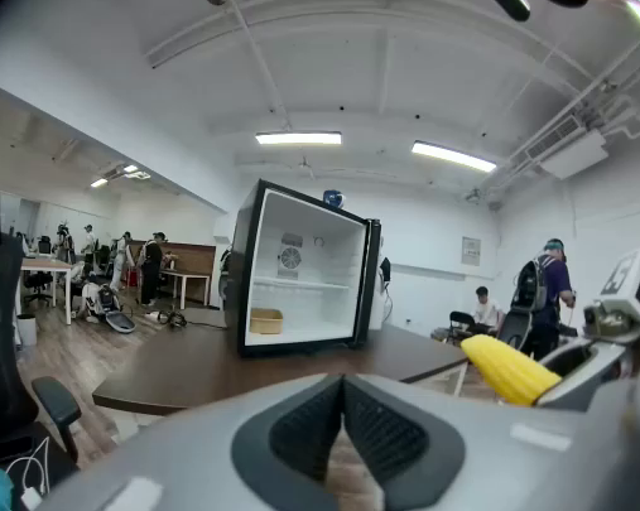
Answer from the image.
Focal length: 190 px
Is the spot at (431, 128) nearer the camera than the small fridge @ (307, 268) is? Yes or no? No.
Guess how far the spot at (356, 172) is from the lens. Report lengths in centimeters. 376.1 cm.
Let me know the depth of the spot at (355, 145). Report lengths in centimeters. 314.9 cm.
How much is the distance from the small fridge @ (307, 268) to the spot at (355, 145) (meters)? 3.142 m.
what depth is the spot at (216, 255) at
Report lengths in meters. 3.893 m.
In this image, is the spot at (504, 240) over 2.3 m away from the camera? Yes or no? Yes.
